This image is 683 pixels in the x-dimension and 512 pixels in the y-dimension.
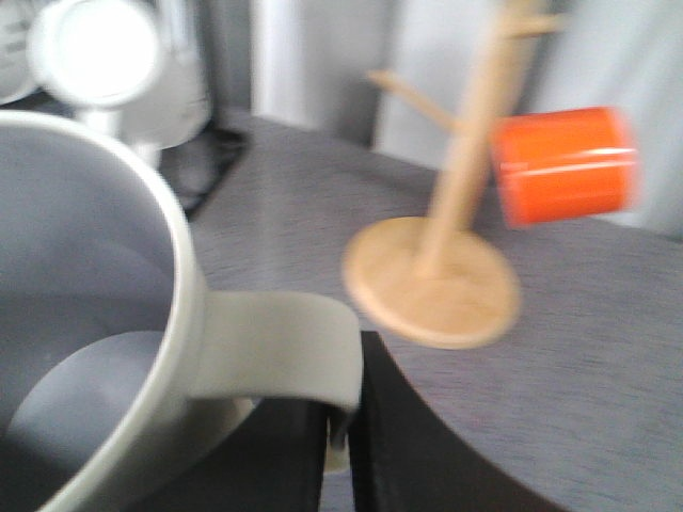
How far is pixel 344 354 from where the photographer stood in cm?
9.0

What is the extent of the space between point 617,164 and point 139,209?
0.297 meters

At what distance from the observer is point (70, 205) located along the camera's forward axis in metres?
0.115

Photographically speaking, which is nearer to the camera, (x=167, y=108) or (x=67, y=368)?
(x=67, y=368)

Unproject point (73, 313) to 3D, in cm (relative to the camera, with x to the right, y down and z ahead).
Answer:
(-7.0, 1.8, 13.9)

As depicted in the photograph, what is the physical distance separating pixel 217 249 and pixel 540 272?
0.276 metres

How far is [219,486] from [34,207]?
0.270 feet

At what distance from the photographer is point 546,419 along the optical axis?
13.95 inches

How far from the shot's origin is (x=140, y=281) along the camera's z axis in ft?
0.442

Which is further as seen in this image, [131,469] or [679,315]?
[679,315]

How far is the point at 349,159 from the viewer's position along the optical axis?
53.5cm

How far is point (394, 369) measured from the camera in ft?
0.303

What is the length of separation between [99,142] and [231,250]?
33.2 cm

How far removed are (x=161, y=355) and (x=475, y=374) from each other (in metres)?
0.331

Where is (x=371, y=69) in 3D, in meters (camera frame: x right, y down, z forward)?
(0.034, -0.175, 0.531)

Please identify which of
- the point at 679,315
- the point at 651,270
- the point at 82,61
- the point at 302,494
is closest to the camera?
the point at 302,494

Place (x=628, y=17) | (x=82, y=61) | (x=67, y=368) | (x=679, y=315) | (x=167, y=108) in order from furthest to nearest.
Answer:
(x=679, y=315)
(x=628, y=17)
(x=167, y=108)
(x=82, y=61)
(x=67, y=368)

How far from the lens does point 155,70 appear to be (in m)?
0.346

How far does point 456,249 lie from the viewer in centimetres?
44.7

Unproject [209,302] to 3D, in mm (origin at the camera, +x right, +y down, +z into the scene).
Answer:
(-23, 10, 93)

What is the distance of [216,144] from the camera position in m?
0.512

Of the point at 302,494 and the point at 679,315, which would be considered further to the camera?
the point at 679,315
